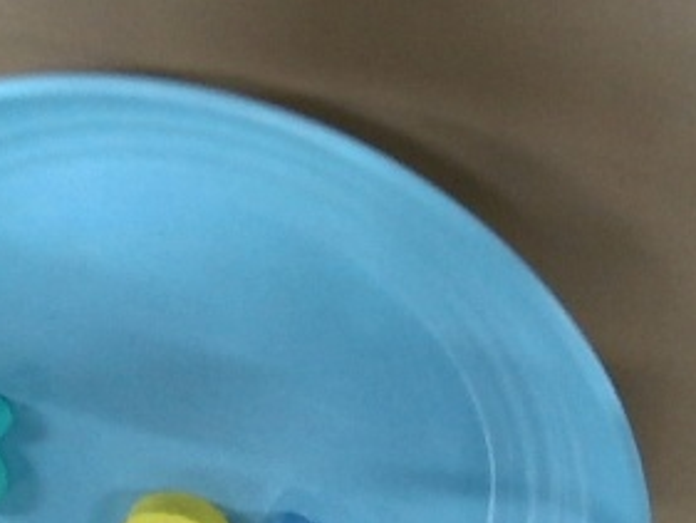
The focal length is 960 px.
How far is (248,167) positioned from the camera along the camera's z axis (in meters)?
0.17

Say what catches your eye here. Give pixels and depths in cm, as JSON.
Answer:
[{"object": "blue plate", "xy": [154, 266], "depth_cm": 18.7}]

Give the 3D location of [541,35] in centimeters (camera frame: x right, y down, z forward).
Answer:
(3.3, -3.9, 16.5)

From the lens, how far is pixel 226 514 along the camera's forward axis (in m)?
0.21

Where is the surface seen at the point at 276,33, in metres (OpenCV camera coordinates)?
(-0.013, -0.041, 0.169)

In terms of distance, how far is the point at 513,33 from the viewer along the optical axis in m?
0.17

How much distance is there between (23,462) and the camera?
8.30 inches

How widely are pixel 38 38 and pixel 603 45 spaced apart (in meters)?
0.10

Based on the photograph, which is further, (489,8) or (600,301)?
(600,301)

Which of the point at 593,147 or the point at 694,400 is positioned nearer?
the point at 593,147

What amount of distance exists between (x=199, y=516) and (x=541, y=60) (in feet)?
0.39

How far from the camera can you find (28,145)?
174mm

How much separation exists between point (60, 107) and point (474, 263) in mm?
77

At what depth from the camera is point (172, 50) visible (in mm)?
173

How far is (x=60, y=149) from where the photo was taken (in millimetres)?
175

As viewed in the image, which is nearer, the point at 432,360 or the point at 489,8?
the point at 489,8

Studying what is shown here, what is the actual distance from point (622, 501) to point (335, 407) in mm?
58

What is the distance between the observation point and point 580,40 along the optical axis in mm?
165
